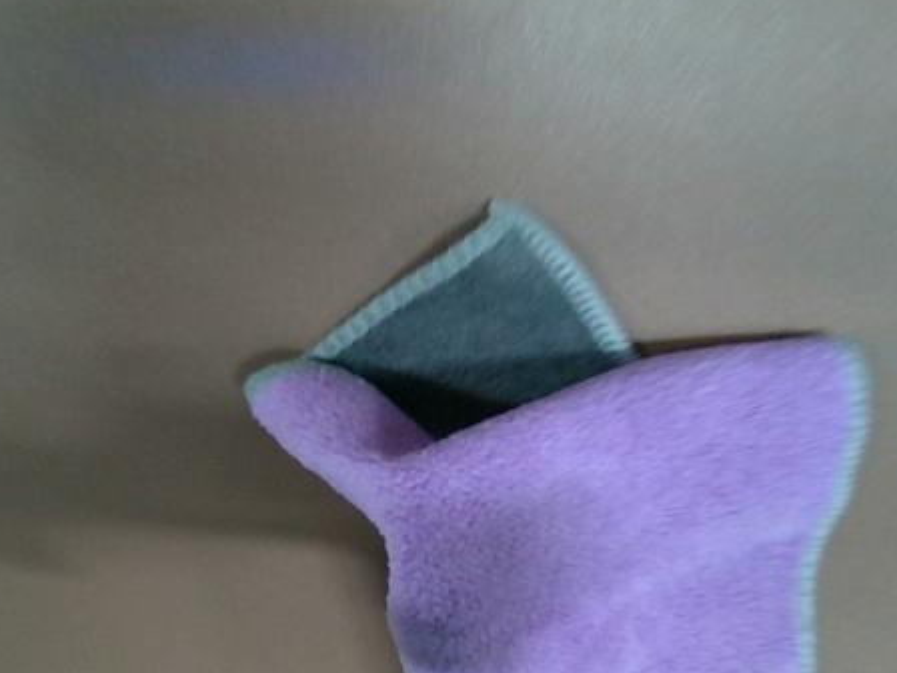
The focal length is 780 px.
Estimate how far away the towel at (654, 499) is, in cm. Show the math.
Real span ~ 12.0 cm
Edges: (390, 594), (863, 425)
Apparent span = sqrt((863 - 390)**2 + (594 - 425)**2) = 502 px
Depth = focal length * real span / apparent span = 780 * 12.0 / 502 = 18.6 cm
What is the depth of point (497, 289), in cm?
17.2
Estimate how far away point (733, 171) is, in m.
0.17
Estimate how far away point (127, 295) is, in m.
0.17
